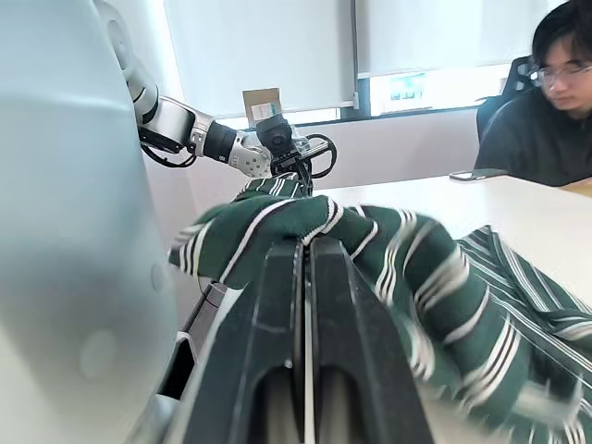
Q: Which is closer to the camera if you compare point (350, 236) and point (276, 143)?
A: point (350, 236)
Q: Between point (229, 160) and point (340, 247), which is further from where the shot was taken?
A: point (229, 160)
Q: Which one is farther, camera-wise: point (525, 275) or point (45, 251)?
A: point (525, 275)
